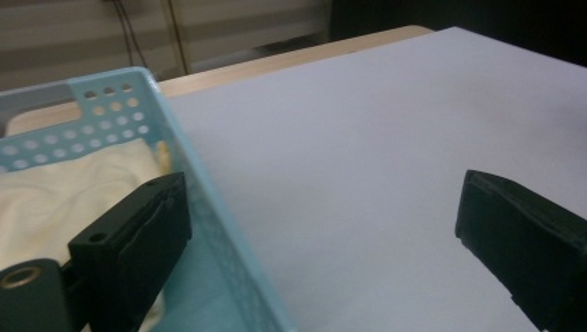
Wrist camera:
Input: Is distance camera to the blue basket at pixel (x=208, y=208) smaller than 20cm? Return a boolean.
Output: True
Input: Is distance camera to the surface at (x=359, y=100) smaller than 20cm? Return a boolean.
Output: False
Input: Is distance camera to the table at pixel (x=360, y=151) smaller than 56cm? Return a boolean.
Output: True
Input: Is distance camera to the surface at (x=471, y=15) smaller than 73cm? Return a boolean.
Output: False
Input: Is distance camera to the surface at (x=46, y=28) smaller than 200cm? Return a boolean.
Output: True
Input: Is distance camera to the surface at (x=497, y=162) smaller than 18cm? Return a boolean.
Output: False
